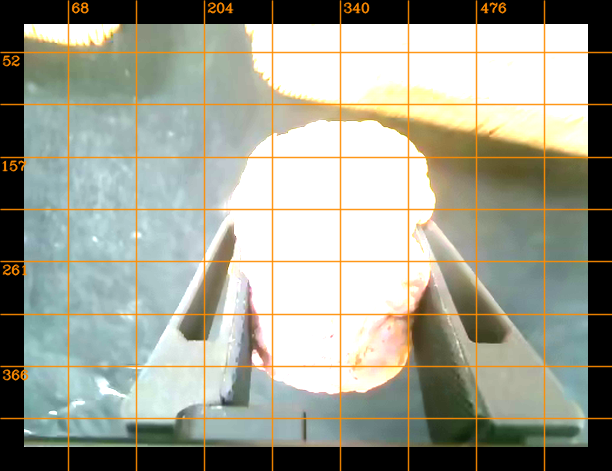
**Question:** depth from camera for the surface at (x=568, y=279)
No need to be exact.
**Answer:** 9 in

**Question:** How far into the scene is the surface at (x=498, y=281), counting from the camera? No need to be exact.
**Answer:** 9 in

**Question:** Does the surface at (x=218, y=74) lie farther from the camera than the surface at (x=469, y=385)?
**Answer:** Yes

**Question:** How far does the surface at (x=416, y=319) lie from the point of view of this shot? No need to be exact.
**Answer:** 4 in

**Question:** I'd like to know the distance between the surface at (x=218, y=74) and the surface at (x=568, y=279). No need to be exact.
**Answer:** 9 in

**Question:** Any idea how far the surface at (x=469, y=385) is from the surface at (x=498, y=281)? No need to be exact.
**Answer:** 7 in

